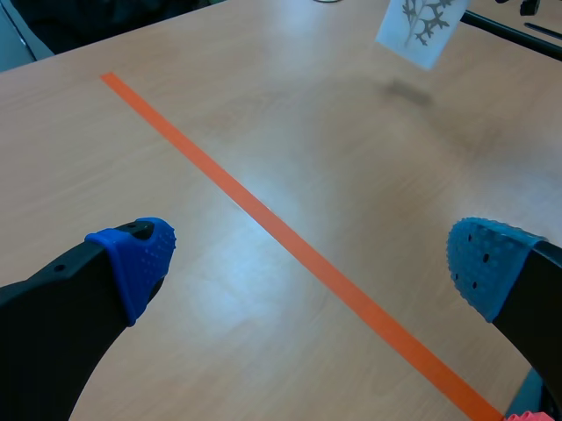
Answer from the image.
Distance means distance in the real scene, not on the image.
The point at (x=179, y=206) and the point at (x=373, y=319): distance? 211 millimeters
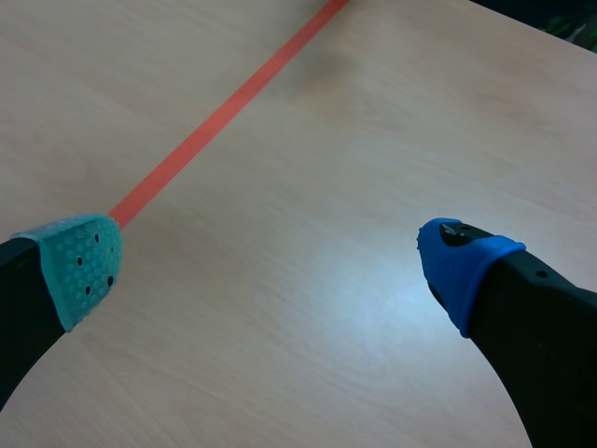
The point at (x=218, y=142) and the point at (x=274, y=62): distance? 131 millimeters
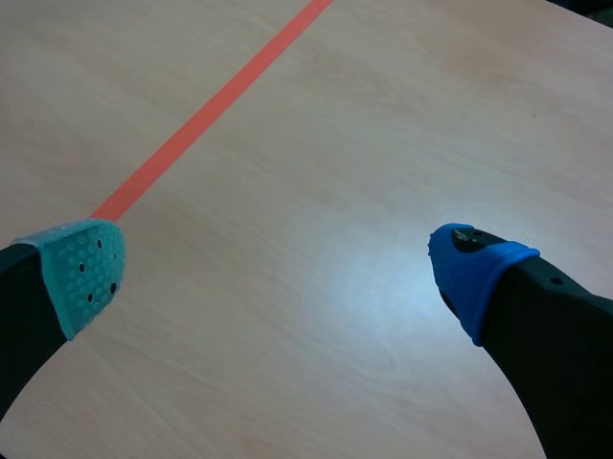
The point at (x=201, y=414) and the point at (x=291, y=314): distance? 92 millimeters
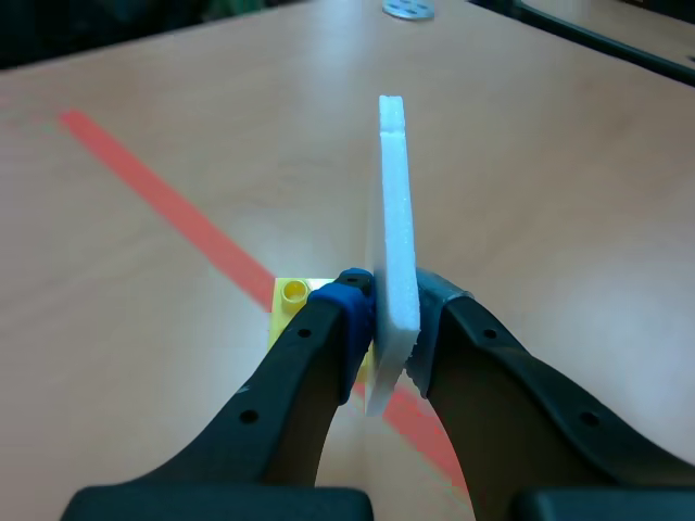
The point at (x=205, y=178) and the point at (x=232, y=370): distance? 151 millimeters
